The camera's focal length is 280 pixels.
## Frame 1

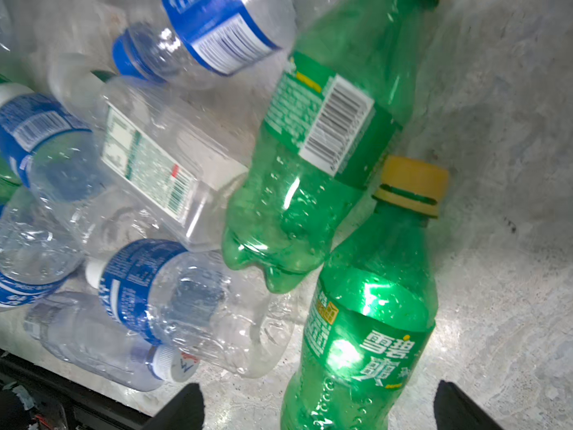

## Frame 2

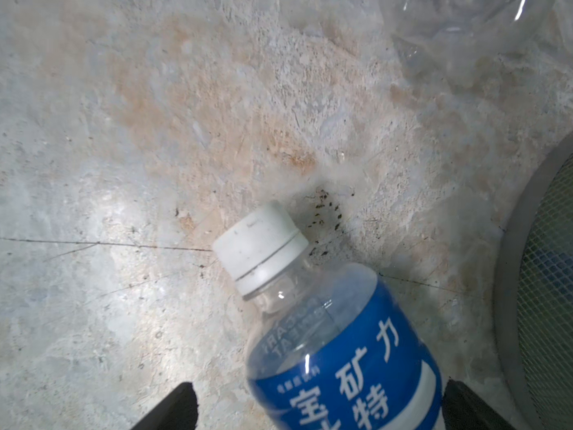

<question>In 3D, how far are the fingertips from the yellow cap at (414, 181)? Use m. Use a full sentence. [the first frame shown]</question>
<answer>From the end effector fingertips to the yellow cap at (414, 181) it is 0.088 m.</answer>
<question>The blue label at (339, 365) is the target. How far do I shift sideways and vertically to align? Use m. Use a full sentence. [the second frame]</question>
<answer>To aim the arm at the blue label at (339, 365), jog it 0.007 m right and 0.023 m up.</answer>
